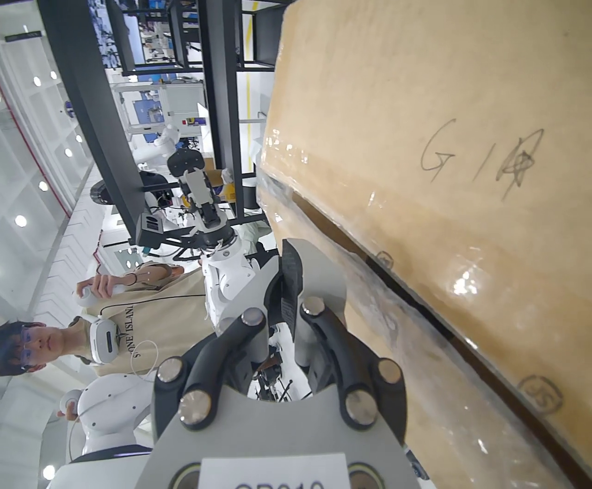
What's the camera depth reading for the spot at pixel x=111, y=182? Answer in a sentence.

The camera is separated from the spot at pixel x=111, y=182 by 55cm.

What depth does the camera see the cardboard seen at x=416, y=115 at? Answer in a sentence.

The estimated depth of the cardboard seen at x=416, y=115 from the camera is 8cm.

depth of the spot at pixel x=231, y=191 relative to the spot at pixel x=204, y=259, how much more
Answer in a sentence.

From the camera, the spot at pixel x=231, y=191 is more distant than the spot at pixel x=204, y=259 by 28cm.

